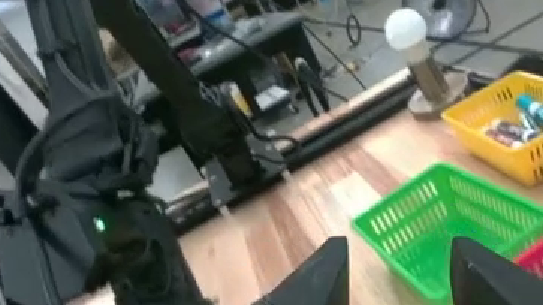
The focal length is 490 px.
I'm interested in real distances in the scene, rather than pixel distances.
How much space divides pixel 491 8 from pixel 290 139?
3.514m

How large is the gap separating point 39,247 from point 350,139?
53.2 centimetres

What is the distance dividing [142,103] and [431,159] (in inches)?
31.94

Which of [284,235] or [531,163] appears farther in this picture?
[284,235]

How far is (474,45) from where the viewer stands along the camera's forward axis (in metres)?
3.233

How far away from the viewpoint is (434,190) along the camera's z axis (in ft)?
1.516

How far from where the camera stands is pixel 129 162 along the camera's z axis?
0.381 meters

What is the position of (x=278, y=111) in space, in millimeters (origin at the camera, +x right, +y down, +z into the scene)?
(70, -300, 3609)

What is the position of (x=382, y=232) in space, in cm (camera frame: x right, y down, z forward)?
(10.8, 7.7, 45.7)

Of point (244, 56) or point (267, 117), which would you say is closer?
point (244, 56)

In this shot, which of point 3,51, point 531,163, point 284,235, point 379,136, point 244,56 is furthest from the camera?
point 3,51

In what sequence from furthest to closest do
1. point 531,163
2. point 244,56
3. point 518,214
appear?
point 244,56, point 531,163, point 518,214

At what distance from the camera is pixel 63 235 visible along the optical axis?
313 mm

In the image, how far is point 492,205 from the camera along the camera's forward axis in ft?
1.287

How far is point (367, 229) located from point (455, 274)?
36.7cm

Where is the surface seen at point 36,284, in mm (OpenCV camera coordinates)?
(-136, 79, 309)

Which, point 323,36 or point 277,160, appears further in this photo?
point 323,36

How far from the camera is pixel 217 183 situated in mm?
791

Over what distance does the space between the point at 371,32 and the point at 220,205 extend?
371.0 centimetres

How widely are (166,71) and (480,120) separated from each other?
0.394 metres

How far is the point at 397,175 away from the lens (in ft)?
1.966

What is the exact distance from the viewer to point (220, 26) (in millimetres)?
1575

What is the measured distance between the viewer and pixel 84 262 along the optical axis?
1.001ft
